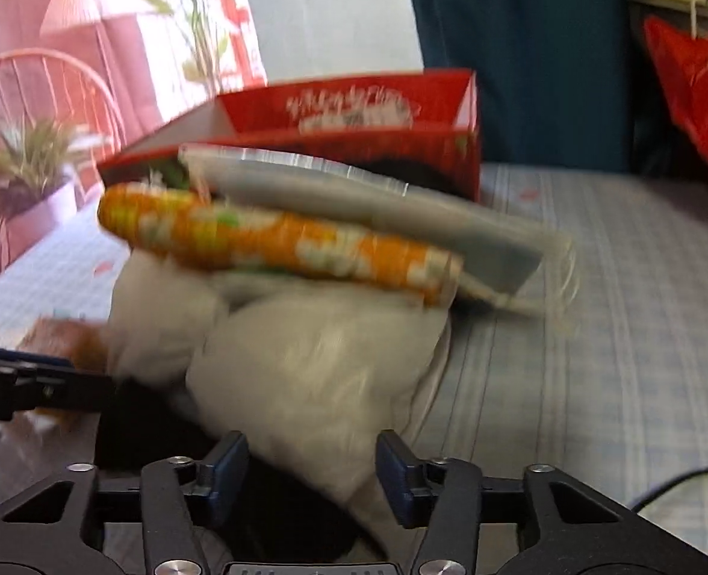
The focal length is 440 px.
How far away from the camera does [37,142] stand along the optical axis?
55.3cm

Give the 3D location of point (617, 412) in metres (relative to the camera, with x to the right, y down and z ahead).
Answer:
(0.158, 0.068, 0.226)

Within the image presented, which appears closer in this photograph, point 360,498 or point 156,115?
point 360,498

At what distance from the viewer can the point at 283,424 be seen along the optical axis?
194 mm

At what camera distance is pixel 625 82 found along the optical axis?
0.440 metres

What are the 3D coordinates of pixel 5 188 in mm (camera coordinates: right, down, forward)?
(-513, -166, 514)

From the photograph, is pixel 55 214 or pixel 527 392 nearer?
pixel 527 392

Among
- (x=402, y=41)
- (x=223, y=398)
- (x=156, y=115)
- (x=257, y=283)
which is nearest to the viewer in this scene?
(x=223, y=398)

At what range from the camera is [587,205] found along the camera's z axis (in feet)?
1.427

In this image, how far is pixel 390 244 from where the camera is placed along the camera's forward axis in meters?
0.197

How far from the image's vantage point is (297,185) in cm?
18.7

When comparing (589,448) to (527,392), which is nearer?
(589,448)

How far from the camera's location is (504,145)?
22.52 inches

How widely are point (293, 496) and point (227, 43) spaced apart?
1064 millimetres

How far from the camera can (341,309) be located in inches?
8.49

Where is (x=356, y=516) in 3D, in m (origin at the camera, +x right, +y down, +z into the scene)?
(0.003, 0.102, 0.185)

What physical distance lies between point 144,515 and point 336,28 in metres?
2.199

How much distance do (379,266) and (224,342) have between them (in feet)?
0.295

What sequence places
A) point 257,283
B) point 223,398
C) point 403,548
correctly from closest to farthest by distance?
1. point 403,548
2. point 223,398
3. point 257,283

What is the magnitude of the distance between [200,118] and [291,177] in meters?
0.359

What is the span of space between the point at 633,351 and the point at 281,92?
1.456 ft

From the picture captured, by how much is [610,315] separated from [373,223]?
21.0 centimetres

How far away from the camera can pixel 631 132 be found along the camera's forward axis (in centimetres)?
48.3
